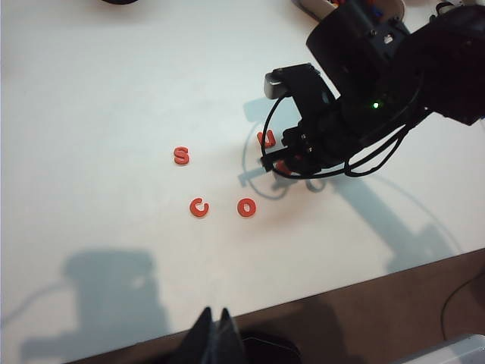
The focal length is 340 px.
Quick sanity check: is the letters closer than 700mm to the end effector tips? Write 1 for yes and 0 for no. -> 1
